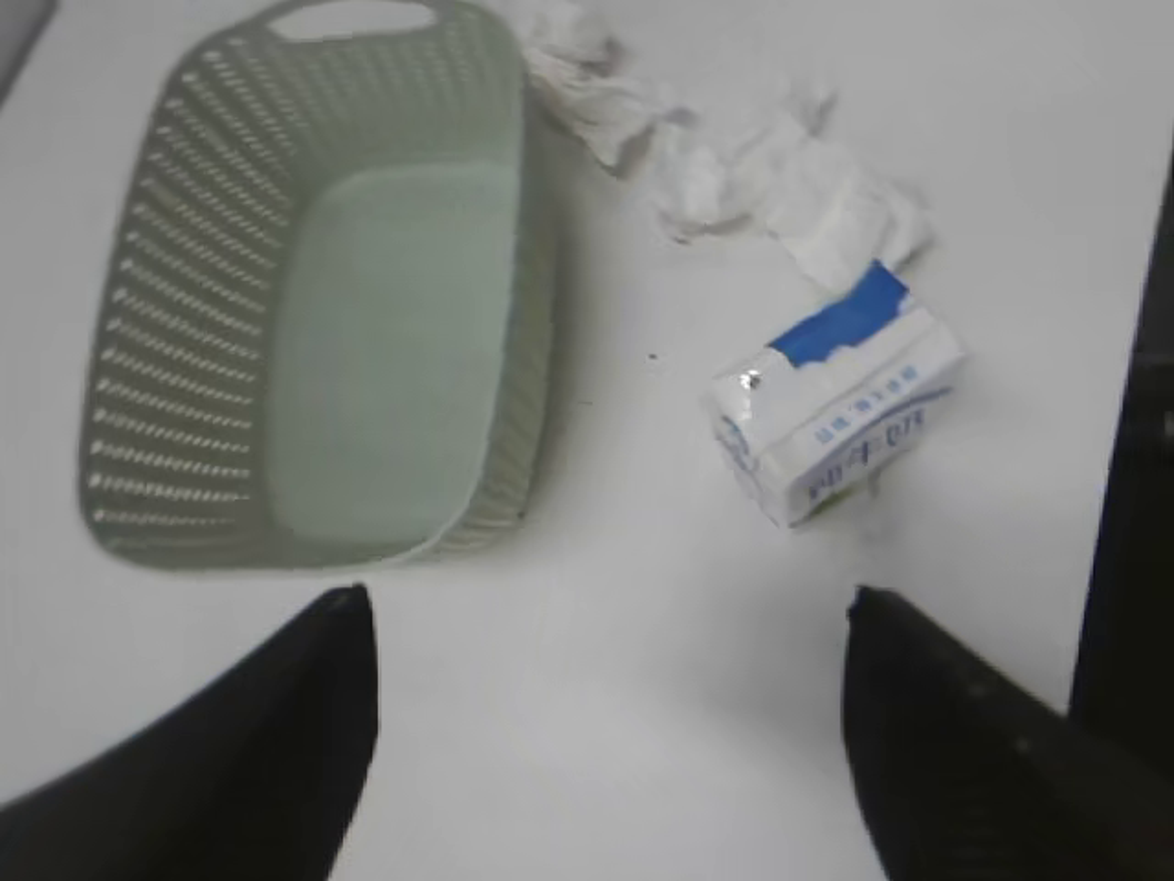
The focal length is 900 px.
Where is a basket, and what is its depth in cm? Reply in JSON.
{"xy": [310, 292], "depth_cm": 41.6}
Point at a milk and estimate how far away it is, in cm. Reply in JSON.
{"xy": [839, 413], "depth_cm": 25.1}
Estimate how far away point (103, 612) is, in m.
0.396
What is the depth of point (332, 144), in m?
0.411
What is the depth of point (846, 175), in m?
0.356
